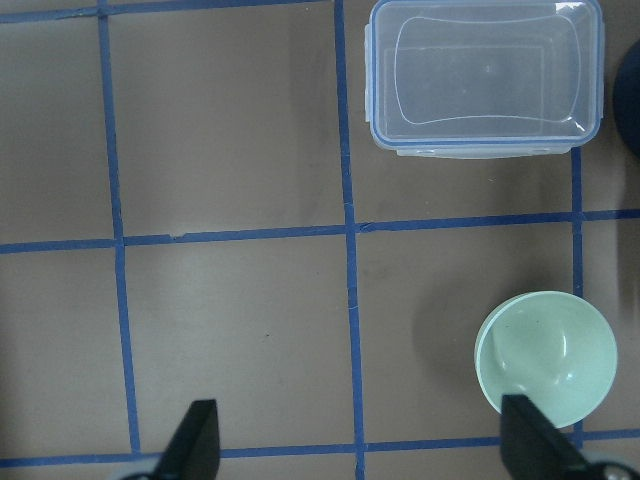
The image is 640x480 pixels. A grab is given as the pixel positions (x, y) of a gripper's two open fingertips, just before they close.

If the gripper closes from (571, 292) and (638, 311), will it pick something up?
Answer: No

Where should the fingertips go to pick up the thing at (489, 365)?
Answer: [[554, 333], [622, 351]]

